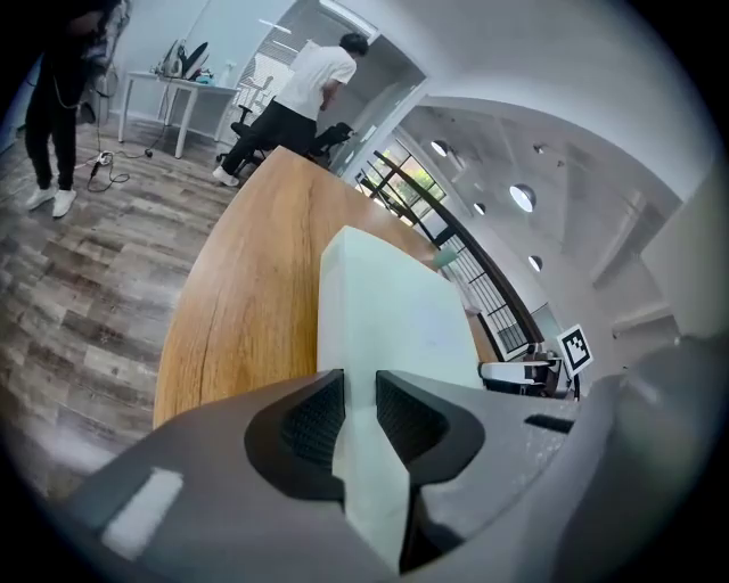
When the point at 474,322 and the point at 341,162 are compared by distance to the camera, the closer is the point at 474,322.
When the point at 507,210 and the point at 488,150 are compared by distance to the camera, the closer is the point at 488,150.
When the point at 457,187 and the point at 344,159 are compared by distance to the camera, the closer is the point at 344,159.
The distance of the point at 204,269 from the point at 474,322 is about 0.89 metres.
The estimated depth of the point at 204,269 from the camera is 0.15 metres.
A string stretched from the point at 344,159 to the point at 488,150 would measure 4.10 metres.
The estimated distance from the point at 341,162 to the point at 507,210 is 5.91 metres.
